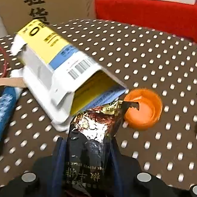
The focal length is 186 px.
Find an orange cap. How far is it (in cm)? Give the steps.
Position in the image: (145, 108)
Opposite edges: (142, 88), (143, 130)
Size in the image = √((143 - 142)² + (130 - 88)²) = 42 px
Physical size ≈ 3.2 cm
Distance from the camera = focal length · physical size / size in the image = 186 · 3.2 / 42 = 14.2 cm
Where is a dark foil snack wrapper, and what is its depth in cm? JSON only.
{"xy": [91, 145], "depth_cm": 10.7}
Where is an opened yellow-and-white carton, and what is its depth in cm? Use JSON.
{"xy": [61, 73], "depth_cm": 11.8}
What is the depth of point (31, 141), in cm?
13.8
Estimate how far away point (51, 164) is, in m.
0.09
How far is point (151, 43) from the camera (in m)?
0.19
